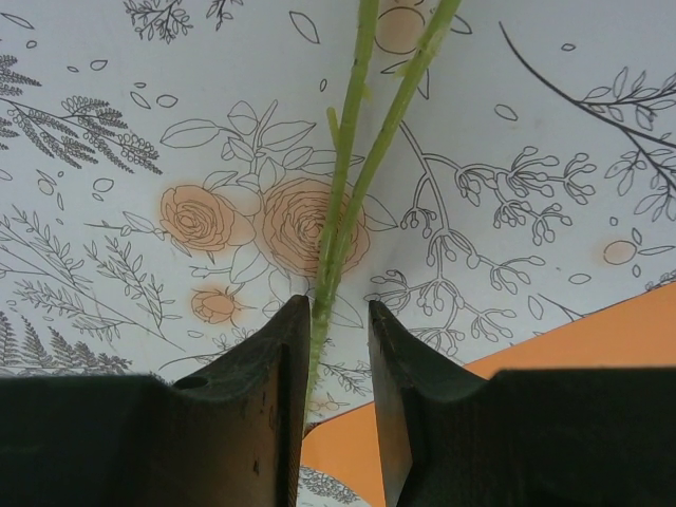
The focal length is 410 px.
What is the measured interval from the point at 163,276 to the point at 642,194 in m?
0.164

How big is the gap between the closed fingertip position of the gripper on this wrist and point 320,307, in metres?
0.010

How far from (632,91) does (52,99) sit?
166 millimetres

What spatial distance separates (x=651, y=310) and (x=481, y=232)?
0.210 ft

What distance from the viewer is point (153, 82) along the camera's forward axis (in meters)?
0.122

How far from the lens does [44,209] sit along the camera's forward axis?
0.154m

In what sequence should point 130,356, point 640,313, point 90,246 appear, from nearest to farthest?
1. point 640,313
2. point 90,246
3. point 130,356

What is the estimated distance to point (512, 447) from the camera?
0.032 m

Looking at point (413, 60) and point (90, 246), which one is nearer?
point (413, 60)

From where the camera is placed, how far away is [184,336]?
18.0 cm

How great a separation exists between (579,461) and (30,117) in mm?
168

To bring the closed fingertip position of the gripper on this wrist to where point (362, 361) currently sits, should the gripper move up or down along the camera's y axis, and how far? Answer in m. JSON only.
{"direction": "down", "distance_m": 0.026}

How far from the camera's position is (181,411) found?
40 mm

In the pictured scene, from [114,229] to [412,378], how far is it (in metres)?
0.128

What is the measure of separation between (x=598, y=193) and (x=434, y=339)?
0.244ft

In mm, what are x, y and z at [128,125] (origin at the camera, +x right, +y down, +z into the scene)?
(-65, -41, 130)

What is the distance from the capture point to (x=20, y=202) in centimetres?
15.4

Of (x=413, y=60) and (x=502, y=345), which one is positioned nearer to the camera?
(x=413, y=60)

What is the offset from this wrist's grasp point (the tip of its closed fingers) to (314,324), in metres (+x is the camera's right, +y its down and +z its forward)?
(-0.009, 0.009, 0.013)

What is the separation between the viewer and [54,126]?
13.4cm

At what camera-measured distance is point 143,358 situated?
0.634 ft

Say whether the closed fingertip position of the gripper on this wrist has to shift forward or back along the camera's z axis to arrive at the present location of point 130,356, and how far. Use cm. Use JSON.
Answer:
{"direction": "forward", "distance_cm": 4.5}

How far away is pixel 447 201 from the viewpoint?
0.127 meters

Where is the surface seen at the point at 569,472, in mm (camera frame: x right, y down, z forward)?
(17, 16, 29)

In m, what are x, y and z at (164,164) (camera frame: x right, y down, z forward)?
(-0.056, -0.030, 0.136)

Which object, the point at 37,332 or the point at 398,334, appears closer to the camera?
the point at 398,334

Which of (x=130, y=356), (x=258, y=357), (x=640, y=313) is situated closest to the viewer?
(x=258, y=357)
